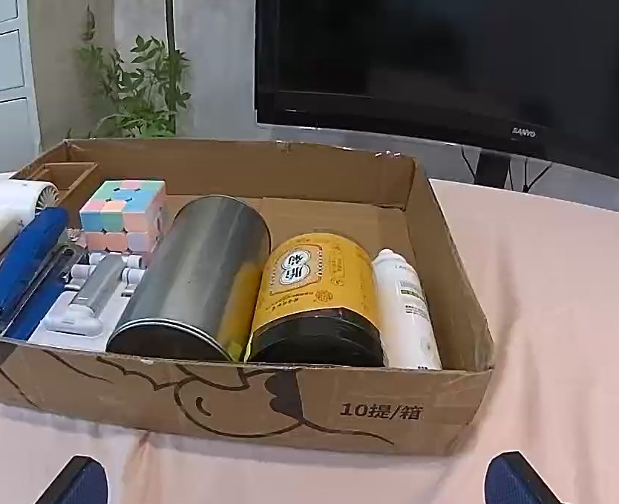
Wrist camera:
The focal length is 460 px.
(1) how far between the blue stapler at (23,269) and the shallow cardboard box at (220,395)
(Unit: centimetres) Roughly is fine. Just the number.
Solution: 20
(2) How far is the yellow jar at (320,299) to the pastel cube at (125,213) (centimetres)? Roughly is fine. Just the number.
Solution: 20
(3) Depth of the steel can at (197,280) from the viewer (centimetres)? Roughly is fine. Just the number.
Solution: 30
(4) Guess how far the white bottle at (405,310) is from the lens. (Unit: centimetres) Roughly is fine. Just the number.
Solution: 32
(5) Is the camera closer to the yellow jar at (320,299) than to the pastel cube at (125,213)? (yes/no)
Solution: Yes
